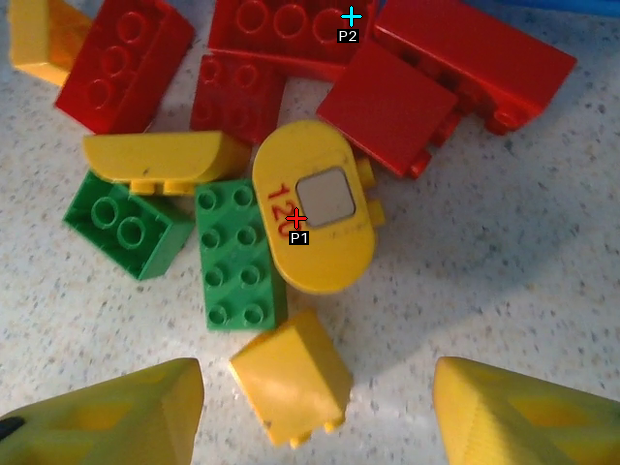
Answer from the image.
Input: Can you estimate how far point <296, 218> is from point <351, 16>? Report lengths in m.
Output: 0.080
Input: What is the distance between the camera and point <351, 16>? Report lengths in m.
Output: 0.142
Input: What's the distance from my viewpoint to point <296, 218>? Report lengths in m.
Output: 0.139
